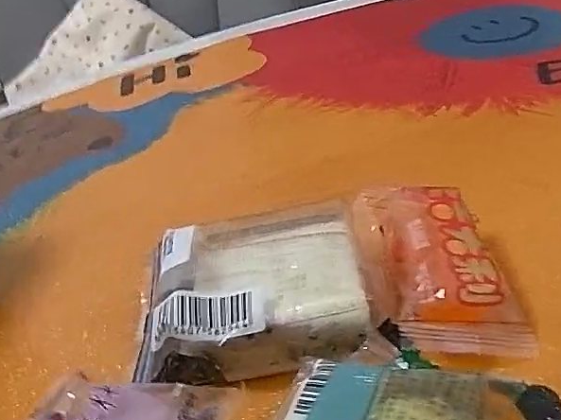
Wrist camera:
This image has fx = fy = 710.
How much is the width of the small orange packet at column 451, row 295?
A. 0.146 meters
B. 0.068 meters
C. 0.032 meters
C.

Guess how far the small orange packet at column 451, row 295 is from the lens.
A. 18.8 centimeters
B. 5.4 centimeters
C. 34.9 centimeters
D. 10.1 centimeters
A.

